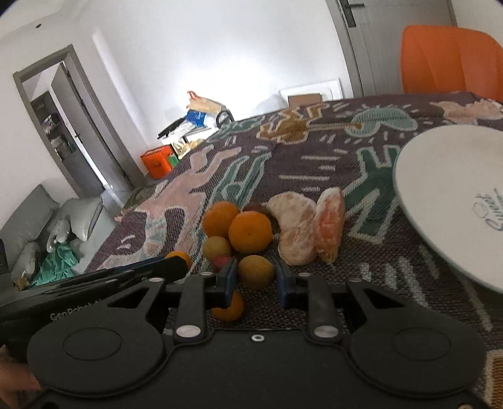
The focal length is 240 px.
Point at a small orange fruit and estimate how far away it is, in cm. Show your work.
Location: (250, 230)
Edge pixels: (228, 234), (271, 229)
Size in the image = √((271 − 228)² + (234 − 229)²) = 43 px
Physical size ≈ 3.8 cm
Depth = focal length × physical size ÷ size in the image = 240 × 3.8 ÷ 43 = 21.2 cm
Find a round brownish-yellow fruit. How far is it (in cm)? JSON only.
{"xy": [215, 246], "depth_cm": 20.3}
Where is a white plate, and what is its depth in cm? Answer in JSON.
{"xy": [448, 175], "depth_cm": 17.2}
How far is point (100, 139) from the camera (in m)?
2.240
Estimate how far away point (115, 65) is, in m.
1.815
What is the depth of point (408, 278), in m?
0.135
